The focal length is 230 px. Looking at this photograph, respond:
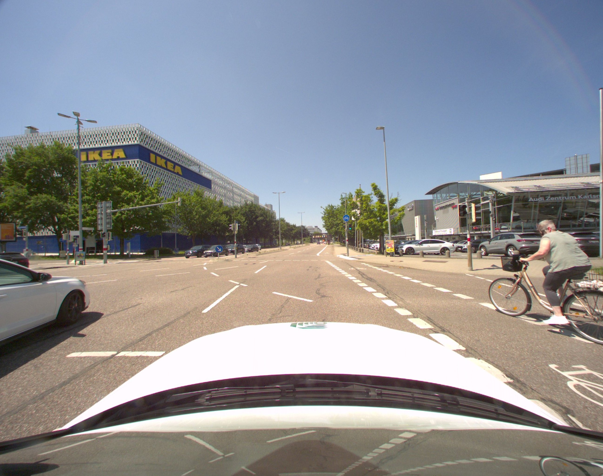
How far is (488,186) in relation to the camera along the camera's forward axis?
30520mm

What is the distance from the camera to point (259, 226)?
75.5 meters

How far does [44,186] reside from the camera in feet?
124

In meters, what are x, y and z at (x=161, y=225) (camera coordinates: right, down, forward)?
(-26.60, -2.07, 41.57)

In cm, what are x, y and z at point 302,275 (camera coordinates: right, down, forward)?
(-16, 166, 979)

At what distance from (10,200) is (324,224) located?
5724 centimetres

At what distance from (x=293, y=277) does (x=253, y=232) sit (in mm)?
68978

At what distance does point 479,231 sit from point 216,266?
125 feet

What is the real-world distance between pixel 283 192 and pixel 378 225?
23.6 metres

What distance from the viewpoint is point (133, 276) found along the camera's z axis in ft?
35.2

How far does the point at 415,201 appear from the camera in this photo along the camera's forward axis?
60178mm

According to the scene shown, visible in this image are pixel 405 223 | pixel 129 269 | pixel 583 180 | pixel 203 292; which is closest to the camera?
pixel 203 292

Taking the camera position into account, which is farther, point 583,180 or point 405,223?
point 405,223

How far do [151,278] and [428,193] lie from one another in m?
54.1

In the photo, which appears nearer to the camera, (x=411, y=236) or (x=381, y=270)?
(x=381, y=270)

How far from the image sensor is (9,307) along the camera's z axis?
308 centimetres

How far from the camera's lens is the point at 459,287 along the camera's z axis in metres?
6.75

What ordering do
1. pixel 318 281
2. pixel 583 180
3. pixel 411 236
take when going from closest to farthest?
pixel 318 281
pixel 583 180
pixel 411 236

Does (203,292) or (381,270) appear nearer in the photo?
(203,292)

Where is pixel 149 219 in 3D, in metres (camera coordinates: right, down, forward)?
(-27.34, -3.04, 39.37)

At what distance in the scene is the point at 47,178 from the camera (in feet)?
117

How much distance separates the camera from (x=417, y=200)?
2367 inches

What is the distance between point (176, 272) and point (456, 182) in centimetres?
4531
